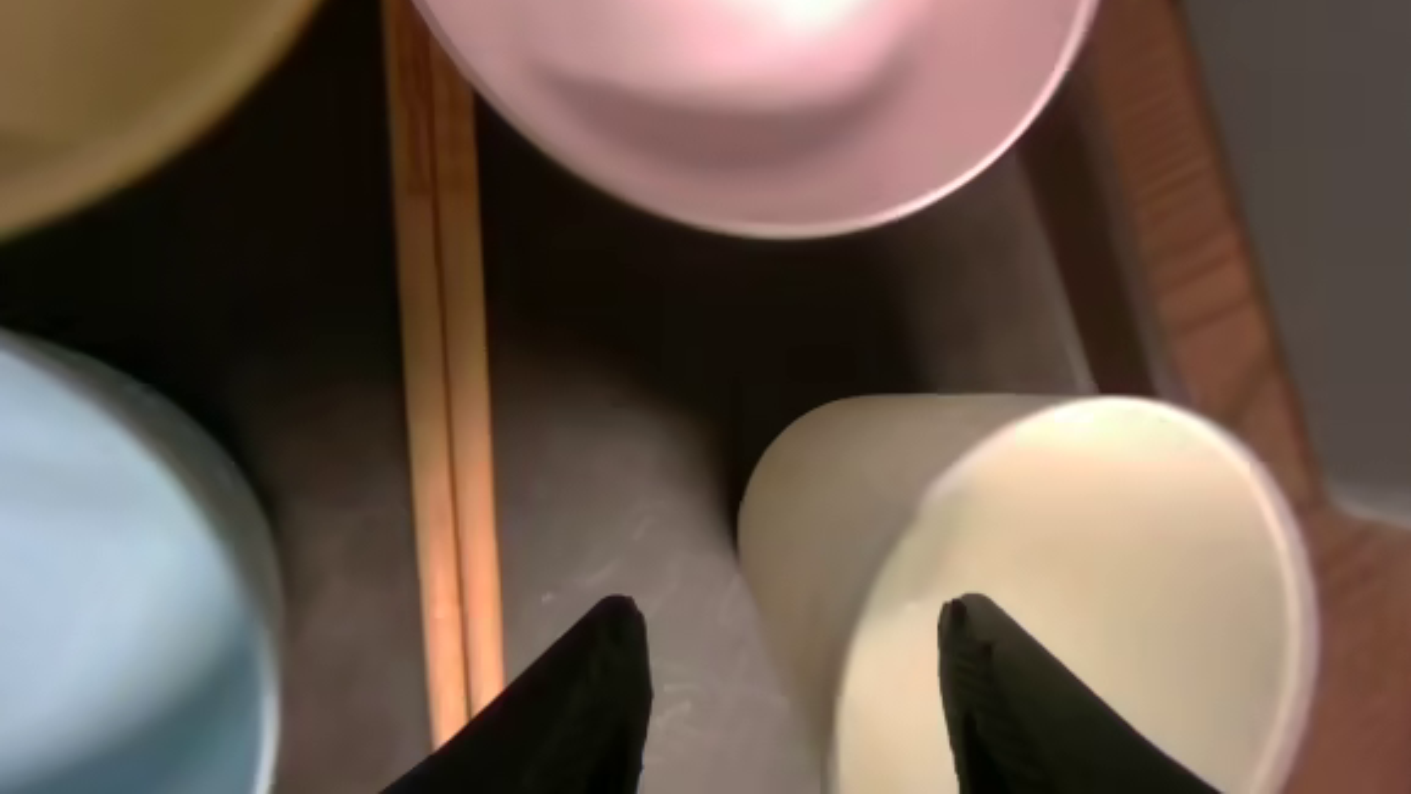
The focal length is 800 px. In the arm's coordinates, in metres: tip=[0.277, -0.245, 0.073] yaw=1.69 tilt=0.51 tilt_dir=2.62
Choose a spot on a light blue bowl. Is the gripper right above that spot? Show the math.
Light blue bowl: pixel (137, 563)
Going straight down, the gripper lands at: (665, 491)
Gap right in the image ≈ -0.097 m
Gap up in the image ≈ -0.008 m
Image right, in the arm's axes = (cos(yaw), sin(yaw)) = (cos(1.69), sin(1.69)) = (-0.119, 0.993)
Image up, in the arm's axes = (-sin(yaw), cos(yaw)) = (-0.993, -0.119)
Move = gap right * image right + gap up * image up = -0.097 * (-0.119, 0.993) + (-0.008) * (-0.993, -0.119) = (0.019, -0.095) m
Goal = tip + move = (0.277, -0.245) + (0.019, -0.095) = (0.296, -0.340) m
Length of the move = sqrt(0.019^2 + (-0.095)^2) = 0.097 m
Lined up (within 0.02 m)? 0.097 >= 0.02, so no
